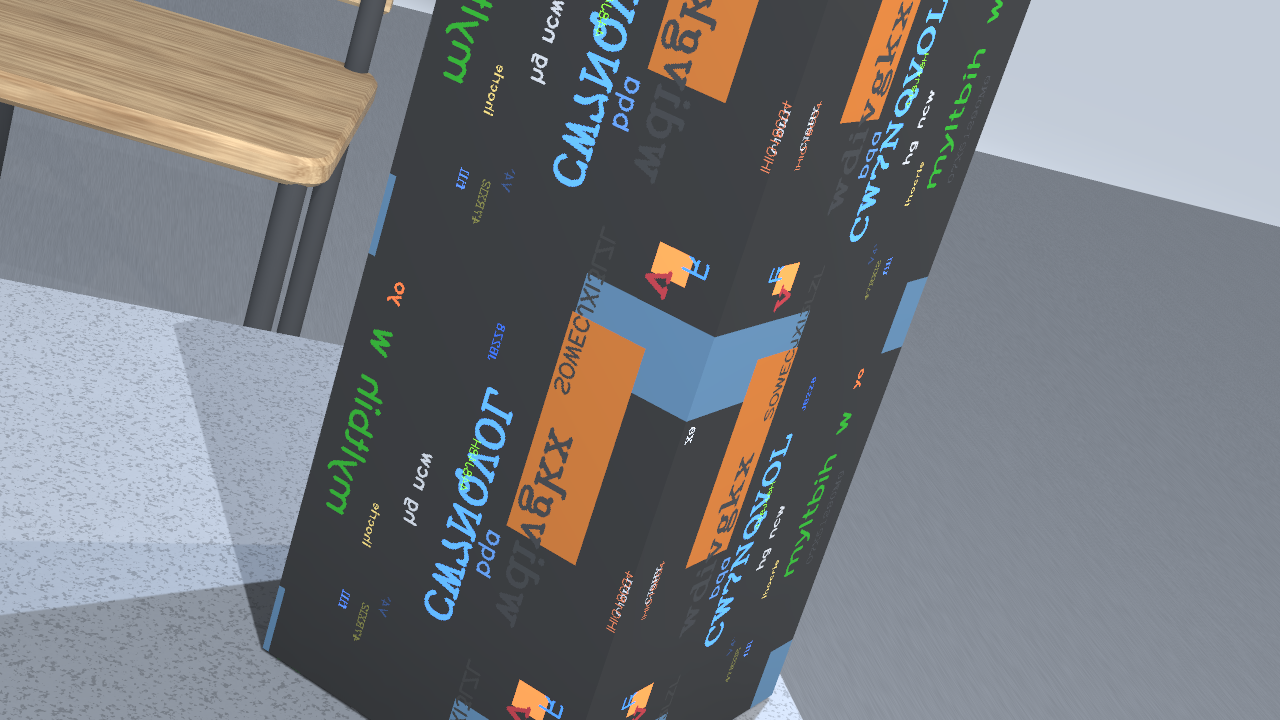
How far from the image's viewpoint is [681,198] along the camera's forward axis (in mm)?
340

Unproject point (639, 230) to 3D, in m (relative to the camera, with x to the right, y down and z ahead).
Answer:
(0.000, -0.022, 0.345)

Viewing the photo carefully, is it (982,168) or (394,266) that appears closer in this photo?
(394,266)

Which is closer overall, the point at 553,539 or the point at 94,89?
the point at 553,539

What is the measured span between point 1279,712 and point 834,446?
2.305 m

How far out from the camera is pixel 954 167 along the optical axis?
40.3cm

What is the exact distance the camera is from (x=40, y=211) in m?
2.860

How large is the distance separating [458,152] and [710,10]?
58 mm

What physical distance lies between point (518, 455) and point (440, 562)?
0.097 feet

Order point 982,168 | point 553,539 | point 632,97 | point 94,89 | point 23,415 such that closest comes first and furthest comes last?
1. point 632,97
2. point 553,539
3. point 23,415
4. point 94,89
5. point 982,168

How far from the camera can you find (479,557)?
1.229 ft

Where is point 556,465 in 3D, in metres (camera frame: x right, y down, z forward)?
(-0.015, 0.019, 0.362)

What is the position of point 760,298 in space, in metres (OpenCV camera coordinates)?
(0.021, -0.011, 0.350)

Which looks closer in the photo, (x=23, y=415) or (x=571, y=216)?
(x=571, y=216)

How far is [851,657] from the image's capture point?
232.5cm

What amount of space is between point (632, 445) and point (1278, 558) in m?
2.907

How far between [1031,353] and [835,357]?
3.372 m

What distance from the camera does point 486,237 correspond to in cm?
36.3

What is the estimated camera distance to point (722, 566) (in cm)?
39.2

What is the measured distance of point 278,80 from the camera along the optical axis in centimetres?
213.1

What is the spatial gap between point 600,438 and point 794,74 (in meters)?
0.075

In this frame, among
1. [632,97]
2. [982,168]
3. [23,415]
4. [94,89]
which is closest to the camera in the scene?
[632,97]

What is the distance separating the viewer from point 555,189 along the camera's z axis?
35.3 centimetres
